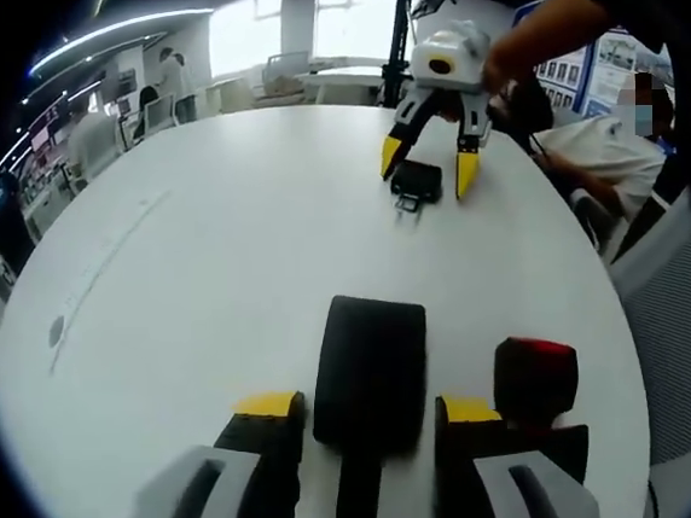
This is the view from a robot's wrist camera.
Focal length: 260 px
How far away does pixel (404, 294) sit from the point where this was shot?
About 17.9cm.
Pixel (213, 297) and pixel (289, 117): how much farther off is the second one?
About 34.4cm.
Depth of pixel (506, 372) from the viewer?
About 11.2cm.
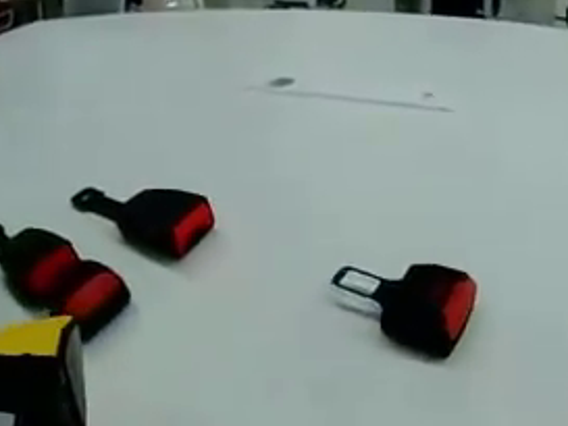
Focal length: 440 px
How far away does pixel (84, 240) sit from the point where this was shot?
About 36.1cm.
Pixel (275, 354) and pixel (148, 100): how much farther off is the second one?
About 37.5cm.
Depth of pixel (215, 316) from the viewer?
About 28.7cm.
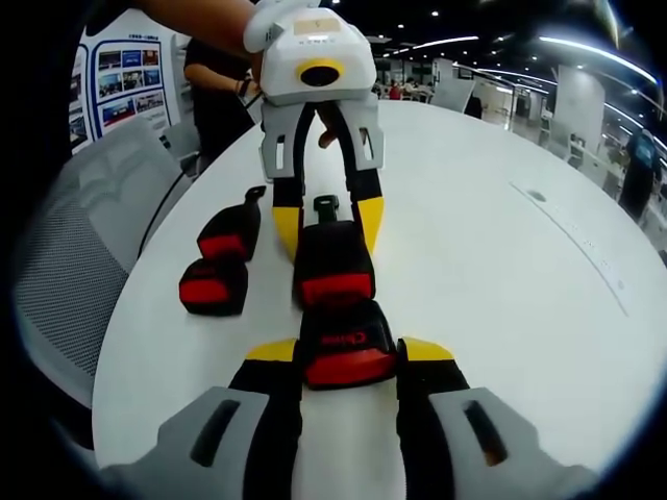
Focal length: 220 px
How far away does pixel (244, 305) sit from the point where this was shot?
About 15.1cm.
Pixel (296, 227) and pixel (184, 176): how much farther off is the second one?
About 18.9cm.
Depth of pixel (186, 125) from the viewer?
About 167.5cm.
